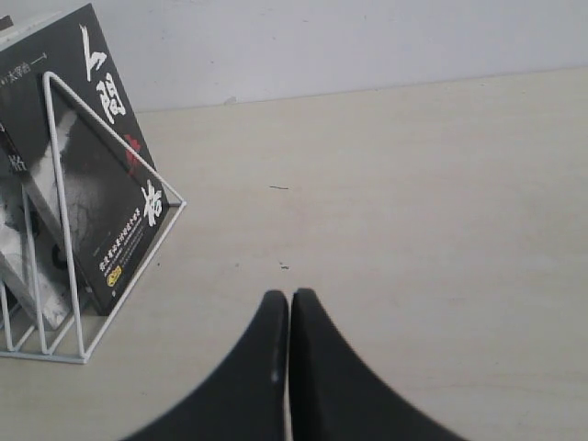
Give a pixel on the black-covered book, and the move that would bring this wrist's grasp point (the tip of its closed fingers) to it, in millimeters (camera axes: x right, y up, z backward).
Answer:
[92,183], offset (-158, 47, -241)

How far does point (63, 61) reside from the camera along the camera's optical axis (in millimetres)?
351

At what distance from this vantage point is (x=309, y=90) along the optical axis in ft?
2.17

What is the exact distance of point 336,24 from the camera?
0.61 m

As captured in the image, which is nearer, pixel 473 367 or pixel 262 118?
pixel 473 367

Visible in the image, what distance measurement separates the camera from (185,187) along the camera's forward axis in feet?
1.67

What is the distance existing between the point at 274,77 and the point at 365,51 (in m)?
0.13

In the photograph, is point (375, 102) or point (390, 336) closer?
point (390, 336)

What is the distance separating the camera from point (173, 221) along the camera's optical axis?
45.7 centimetres

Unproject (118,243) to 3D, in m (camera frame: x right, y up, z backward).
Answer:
(-0.147, -0.034, -0.383)

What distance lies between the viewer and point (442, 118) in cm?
55.1

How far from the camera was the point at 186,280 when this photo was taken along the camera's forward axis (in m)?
0.39

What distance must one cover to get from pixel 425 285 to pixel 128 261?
0.814ft

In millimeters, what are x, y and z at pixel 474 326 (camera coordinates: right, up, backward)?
(122, -83, -305)

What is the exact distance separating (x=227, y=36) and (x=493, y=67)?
36.8cm

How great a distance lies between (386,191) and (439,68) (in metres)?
0.28

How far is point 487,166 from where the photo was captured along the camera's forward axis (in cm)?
45.4

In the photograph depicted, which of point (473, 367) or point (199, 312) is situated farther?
point (199, 312)

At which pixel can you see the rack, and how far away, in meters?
(45, 354), 0.343 meters
